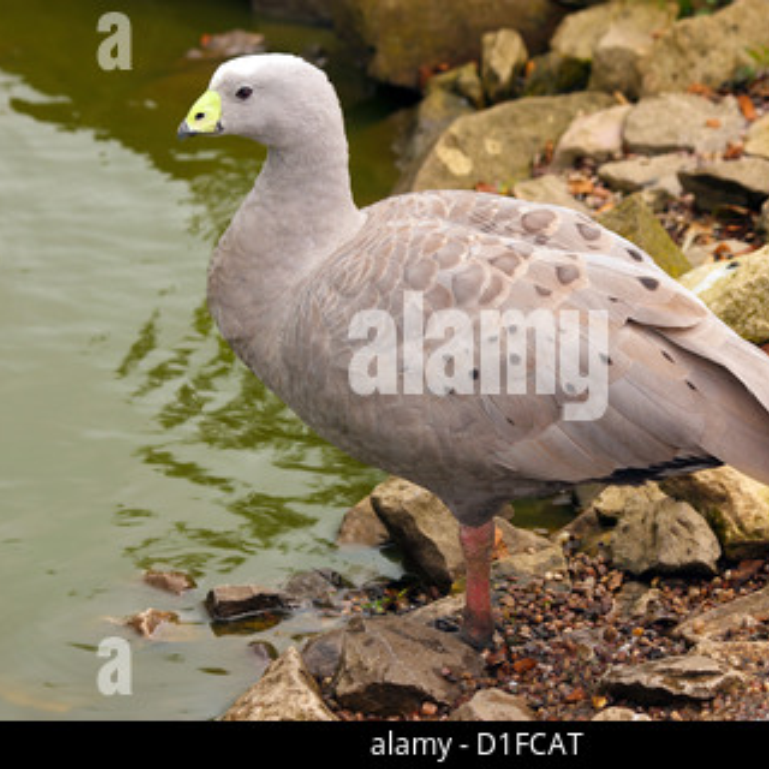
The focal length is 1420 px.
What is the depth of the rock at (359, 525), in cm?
752.5
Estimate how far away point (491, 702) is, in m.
5.328
